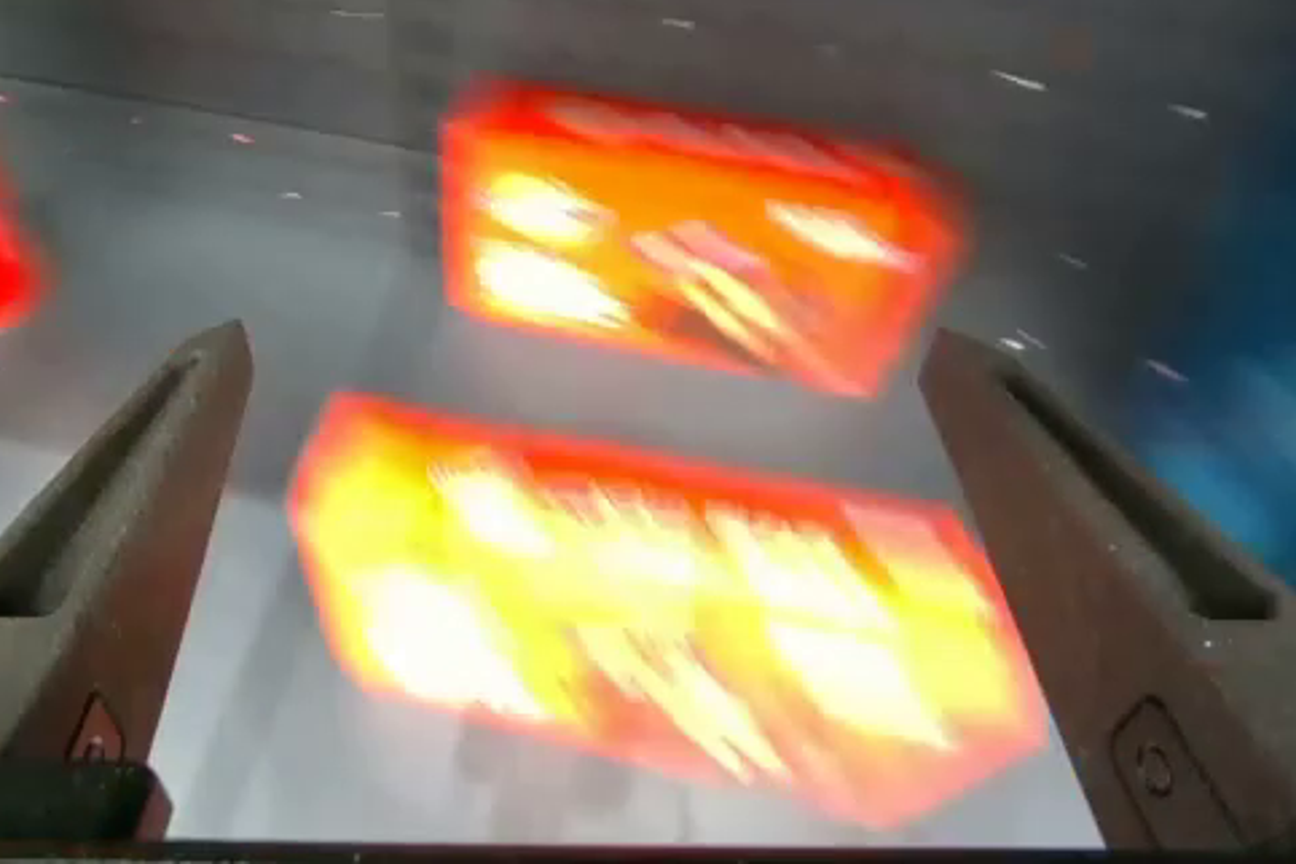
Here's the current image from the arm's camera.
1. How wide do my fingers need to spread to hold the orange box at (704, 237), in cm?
It measures about 11.0 cm.
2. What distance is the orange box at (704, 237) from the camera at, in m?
Maybe 0.380 m.
